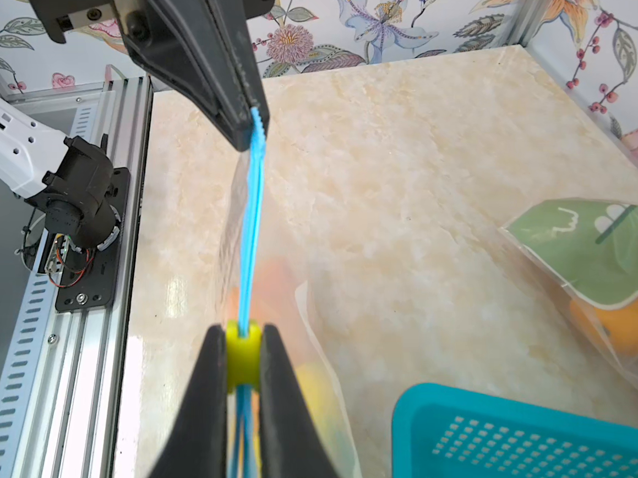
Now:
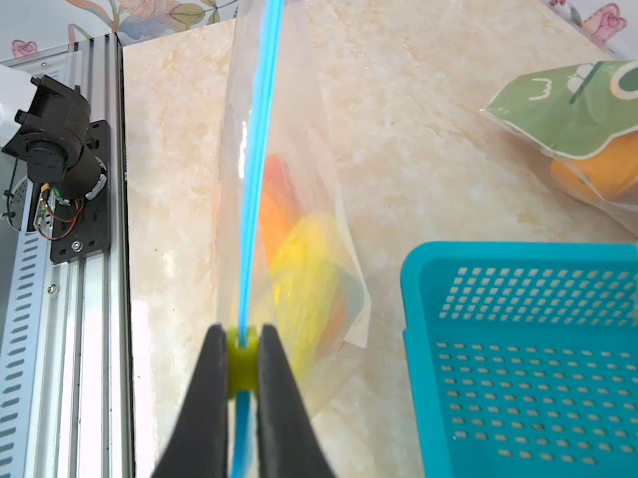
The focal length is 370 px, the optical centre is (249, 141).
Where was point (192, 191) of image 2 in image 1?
[199, 257]
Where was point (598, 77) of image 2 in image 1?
[628, 222]
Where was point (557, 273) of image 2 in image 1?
[561, 443]
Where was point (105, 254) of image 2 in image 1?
[107, 311]
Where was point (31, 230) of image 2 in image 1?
[41, 272]
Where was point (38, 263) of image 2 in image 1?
[43, 307]
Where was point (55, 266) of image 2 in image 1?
[59, 315]
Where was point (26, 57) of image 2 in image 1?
[63, 89]
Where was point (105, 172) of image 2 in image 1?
[119, 224]
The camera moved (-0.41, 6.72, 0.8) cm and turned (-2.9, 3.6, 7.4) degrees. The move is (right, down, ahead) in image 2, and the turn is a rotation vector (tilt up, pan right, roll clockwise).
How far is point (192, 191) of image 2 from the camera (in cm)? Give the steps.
Match in image 1: (199, 257)
Lens distortion: small, but non-square pixels can throw off triangulation
Depth by eye: about 48.1 cm
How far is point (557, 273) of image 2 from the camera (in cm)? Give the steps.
Match in image 1: (561, 443)
Lens distortion: small, but non-square pixels can throw off triangulation
Depth by eye: about 28.8 cm
